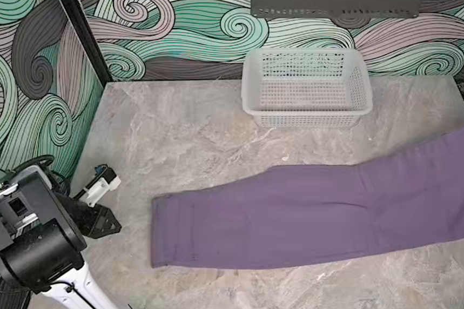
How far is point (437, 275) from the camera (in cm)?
85.4
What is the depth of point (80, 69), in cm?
113.0
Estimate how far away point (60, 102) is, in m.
1.028
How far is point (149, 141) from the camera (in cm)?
109.5
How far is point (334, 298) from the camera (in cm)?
82.8
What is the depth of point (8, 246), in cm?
49.1
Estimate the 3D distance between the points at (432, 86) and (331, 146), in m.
0.404
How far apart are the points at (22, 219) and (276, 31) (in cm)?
79.0
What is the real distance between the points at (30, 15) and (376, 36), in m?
0.900
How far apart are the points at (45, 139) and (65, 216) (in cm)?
53.9
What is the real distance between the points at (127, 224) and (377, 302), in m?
0.591
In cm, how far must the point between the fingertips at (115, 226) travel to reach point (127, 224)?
2.9
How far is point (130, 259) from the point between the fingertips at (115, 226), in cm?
8.3
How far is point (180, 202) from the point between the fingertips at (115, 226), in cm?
15.4
